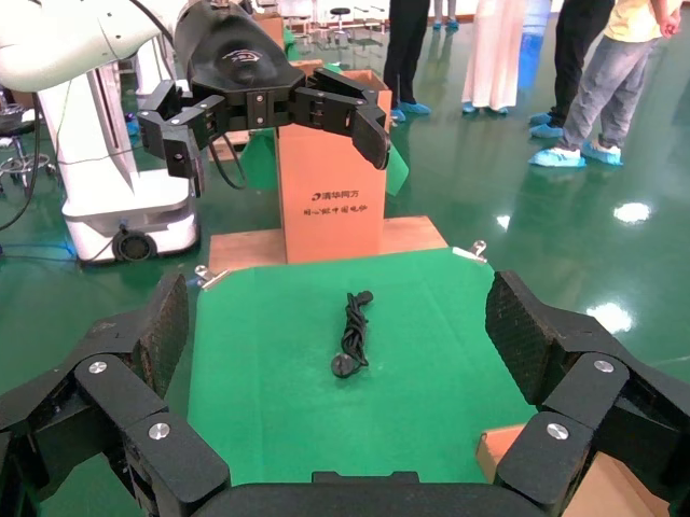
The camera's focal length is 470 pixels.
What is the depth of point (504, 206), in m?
2.30
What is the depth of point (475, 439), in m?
0.63
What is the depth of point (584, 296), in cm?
173.0
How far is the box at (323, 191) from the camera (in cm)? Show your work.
Real span: about 36.2 cm
Endpoints: (280, 194), (385, 188)
Span in pixels = sqrt((385 - 280)^2 + (194 - 188)^2) = 105 px
Depth = focal length * real span / span in pixels = 470 * 36.2 / 105 = 162.0 cm
